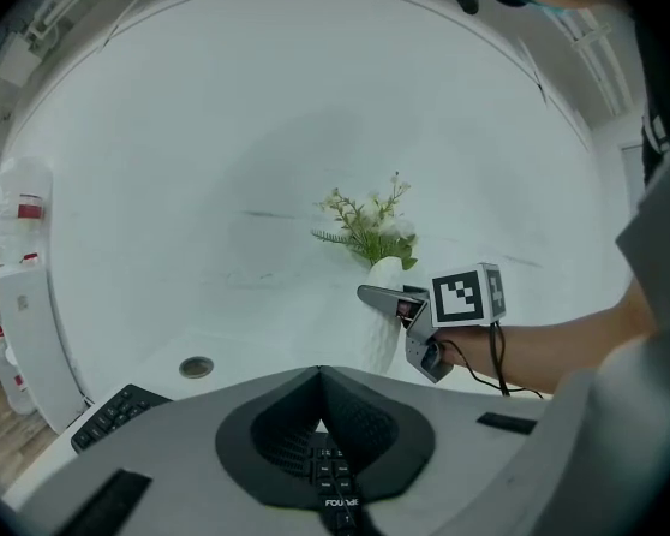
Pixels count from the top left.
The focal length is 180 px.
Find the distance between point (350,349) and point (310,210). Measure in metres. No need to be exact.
0.35 m
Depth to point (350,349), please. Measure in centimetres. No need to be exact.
43 cm
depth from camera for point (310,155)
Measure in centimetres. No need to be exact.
37 cm
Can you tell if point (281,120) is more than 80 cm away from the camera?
nope
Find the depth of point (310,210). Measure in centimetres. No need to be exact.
39 cm
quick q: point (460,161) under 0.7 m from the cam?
yep
